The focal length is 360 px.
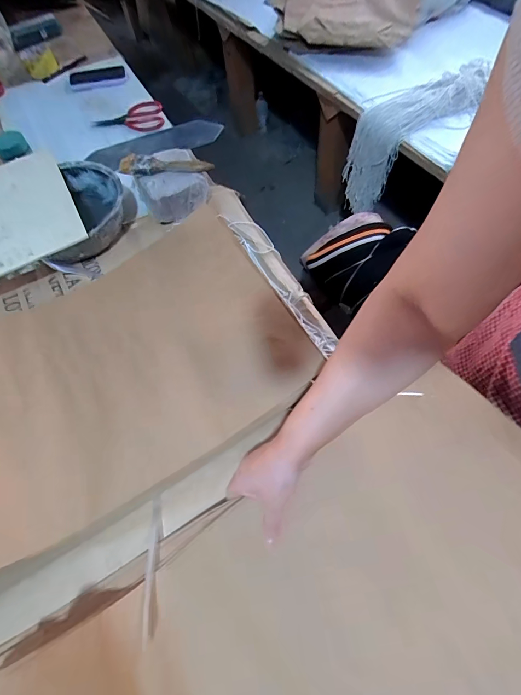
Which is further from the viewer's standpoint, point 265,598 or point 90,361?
point 90,361

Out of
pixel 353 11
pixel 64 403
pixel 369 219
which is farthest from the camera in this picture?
pixel 353 11

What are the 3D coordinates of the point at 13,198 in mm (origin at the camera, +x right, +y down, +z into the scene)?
(-461, -277, 663)

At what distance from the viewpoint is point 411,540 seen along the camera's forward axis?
14.91 inches

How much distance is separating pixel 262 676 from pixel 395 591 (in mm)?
153

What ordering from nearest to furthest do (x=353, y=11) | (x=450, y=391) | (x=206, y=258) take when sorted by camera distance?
1. (x=450, y=391)
2. (x=206, y=258)
3. (x=353, y=11)

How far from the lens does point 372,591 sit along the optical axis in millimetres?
369

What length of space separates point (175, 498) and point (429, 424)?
333mm

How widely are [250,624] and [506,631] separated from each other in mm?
245

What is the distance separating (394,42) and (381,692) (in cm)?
161.0

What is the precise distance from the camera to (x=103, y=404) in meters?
0.486

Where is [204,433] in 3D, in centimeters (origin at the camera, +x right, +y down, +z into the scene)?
(-7.1, 11.1, 45.7)

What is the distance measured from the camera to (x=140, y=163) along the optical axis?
700 millimetres

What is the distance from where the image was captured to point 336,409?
0.356 metres

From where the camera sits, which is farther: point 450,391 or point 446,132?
point 446,132

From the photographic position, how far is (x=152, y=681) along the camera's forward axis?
1.081 feet

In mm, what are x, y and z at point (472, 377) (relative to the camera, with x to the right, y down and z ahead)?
(303, 44, 510)

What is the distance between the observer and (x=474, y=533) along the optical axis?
0.366 m

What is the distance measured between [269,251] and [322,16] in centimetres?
105.4

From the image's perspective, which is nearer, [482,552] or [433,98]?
[482,552]

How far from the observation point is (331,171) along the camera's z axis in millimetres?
1512

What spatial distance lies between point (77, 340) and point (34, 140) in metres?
0.821

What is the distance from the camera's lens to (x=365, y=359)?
0.346 metres
